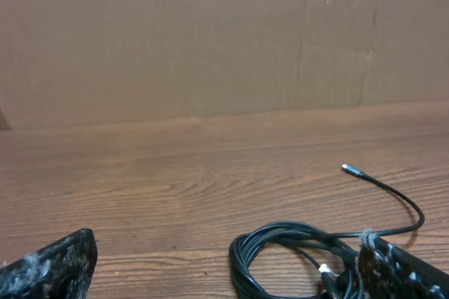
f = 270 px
Aligning the claw with the coil located at <243, 249> in the end effector's frame takes 0.01 metres right and 0.14 metres down.
The approach depth from the fingertips to the free plug located at <348, 169> is about 0.28 metres.
The forward distance from the fingertips along the approach axis to the coil located at <243, 249> is 0.14 metres.
Compared with the jaws, the free plug located at <348, 169> is off to the right.
